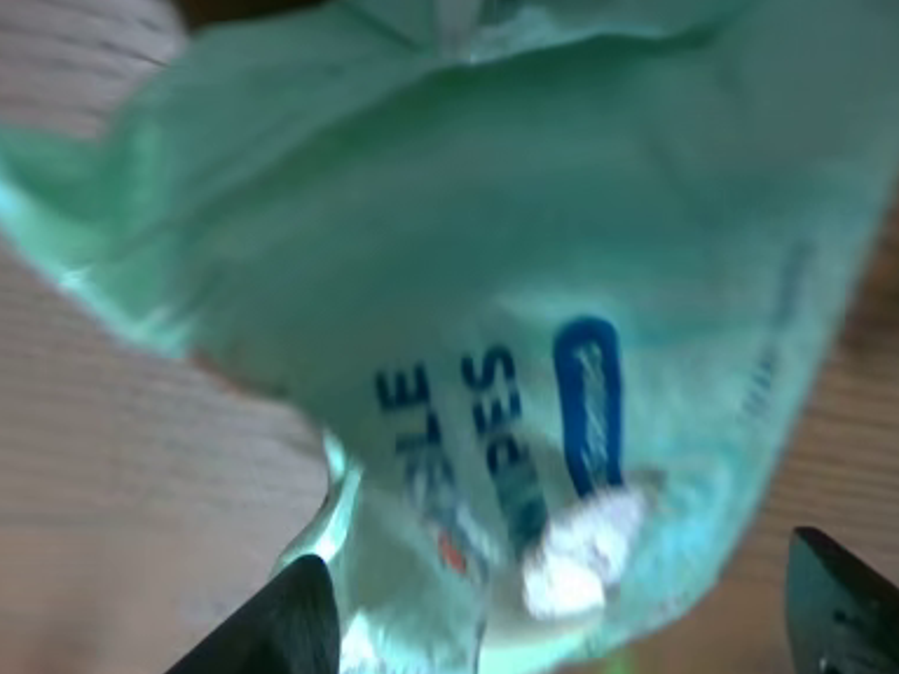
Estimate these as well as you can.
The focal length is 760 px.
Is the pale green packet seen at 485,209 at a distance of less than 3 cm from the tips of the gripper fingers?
no
